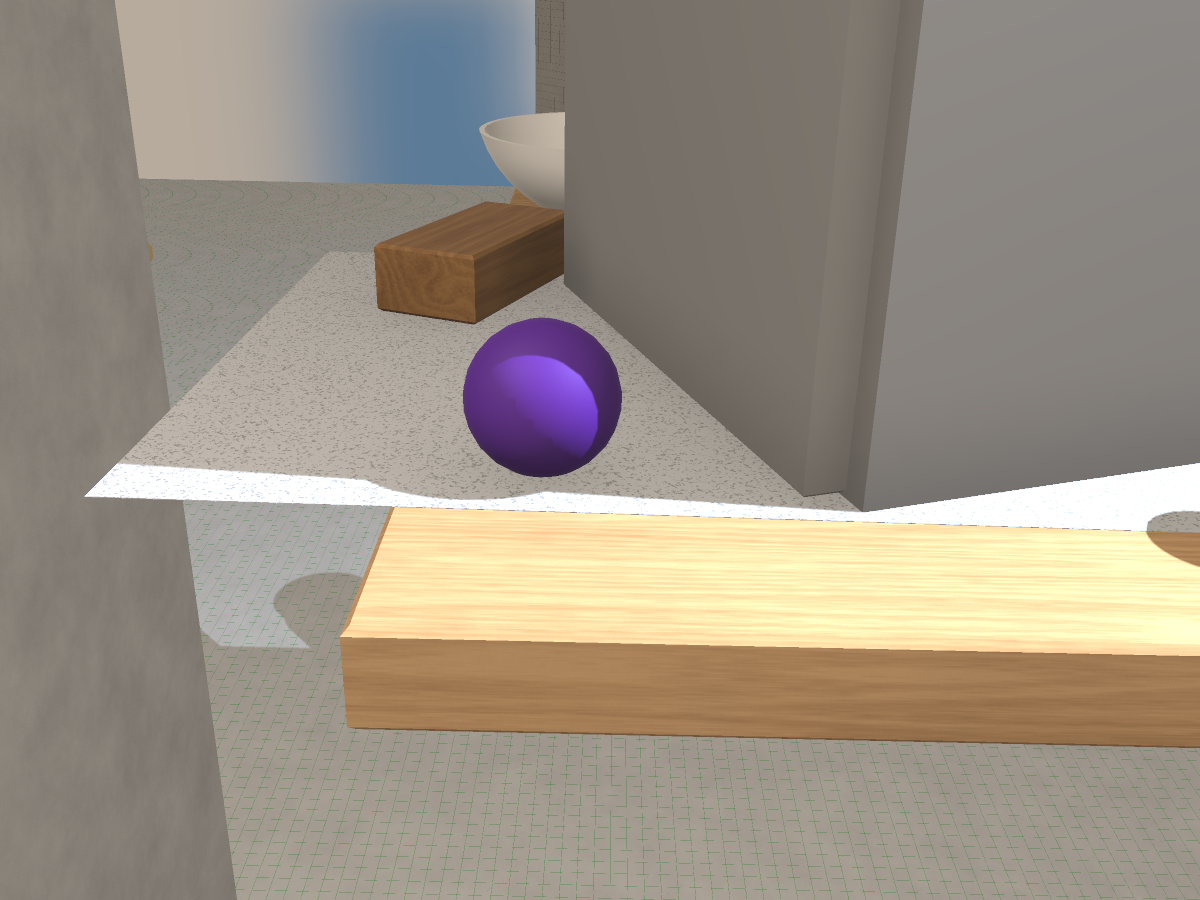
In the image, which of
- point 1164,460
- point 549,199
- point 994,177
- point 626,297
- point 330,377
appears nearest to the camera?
point 994,177

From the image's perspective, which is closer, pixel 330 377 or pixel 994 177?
pixel 994 177

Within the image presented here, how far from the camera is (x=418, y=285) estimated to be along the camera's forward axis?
49.5 cm

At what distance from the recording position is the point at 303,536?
206.0 centimetres

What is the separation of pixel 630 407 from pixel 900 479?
0.107 metres

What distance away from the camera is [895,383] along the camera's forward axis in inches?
12.78

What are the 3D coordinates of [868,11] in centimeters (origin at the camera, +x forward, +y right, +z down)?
(29.0, 6.6, -10.7)

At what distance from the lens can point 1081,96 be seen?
1.012ft

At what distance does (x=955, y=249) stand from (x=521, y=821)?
1.218m

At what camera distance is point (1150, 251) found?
336 millimetres

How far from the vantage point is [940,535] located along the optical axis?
0.327m

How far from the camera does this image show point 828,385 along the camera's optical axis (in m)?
0.329

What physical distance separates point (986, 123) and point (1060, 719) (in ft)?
0.491

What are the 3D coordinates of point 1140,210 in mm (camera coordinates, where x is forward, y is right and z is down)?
(329, 150, -66)

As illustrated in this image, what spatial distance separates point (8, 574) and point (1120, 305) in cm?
57.4

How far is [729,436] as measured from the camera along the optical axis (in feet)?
1.273

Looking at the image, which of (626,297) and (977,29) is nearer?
(977,29)

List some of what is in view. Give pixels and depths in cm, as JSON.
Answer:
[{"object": "ball", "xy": [542, 397], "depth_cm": 32.8}]
